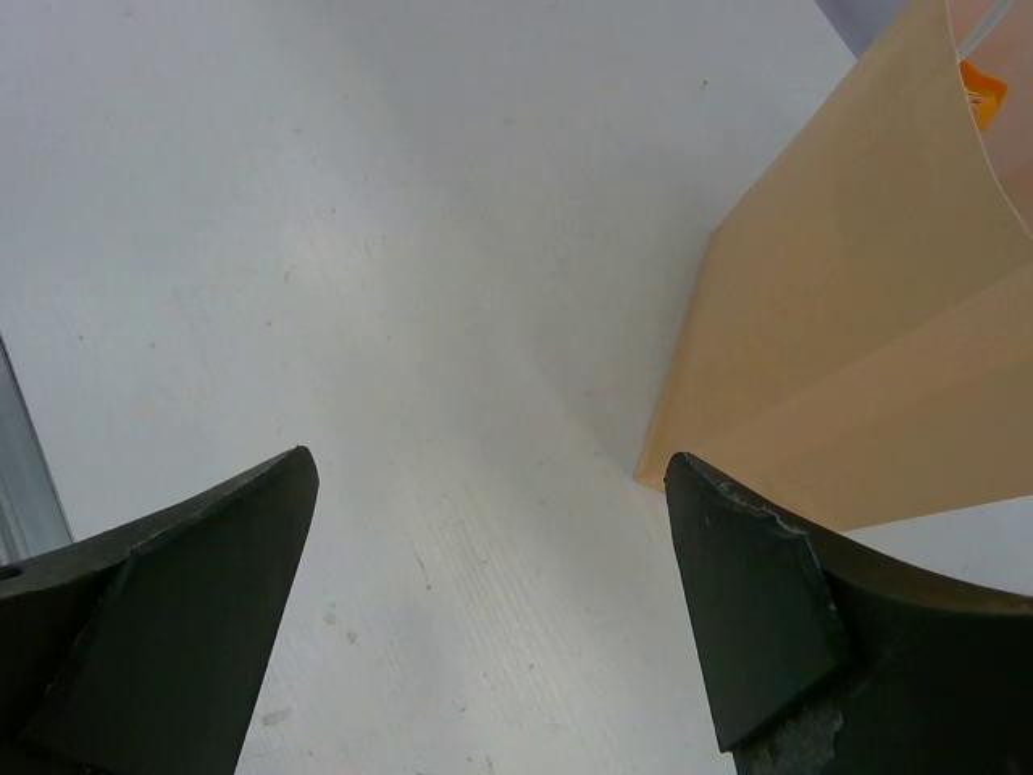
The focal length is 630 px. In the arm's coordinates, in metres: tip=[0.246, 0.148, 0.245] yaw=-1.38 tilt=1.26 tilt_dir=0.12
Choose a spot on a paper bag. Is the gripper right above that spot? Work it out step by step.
Paper bag: at (851, 378)
Where the gripper would land: (414, 566)
Gap right in the image ≈ 0.138 m
Gap up in the image ≈ 0.051 m
Image right, in the arm's axes = (cos(yaw), sin(yaw)) = (cos(-1.38), sin(-1.38)) = (0.190, -0.982)
Image up, in the arm's axes = (-sin(yaw), cos(yaw)) = (0.982, 0.190)
Move = gap right × image right + gap up × image up = 0.138 × (0.190, -0.982) + 0.051 × (0.982, 0.190) = (0.076, -0.126) m
Goal = tip + move = (0.246, 0.148) + (0.076, -0.126) = (0.322, 0.022) m
Length of the move = √(0.076² + (-0.126)²) = 0.147 m
Lined up (within 0.02 m)? 0.147 ≥ 0.02, so no
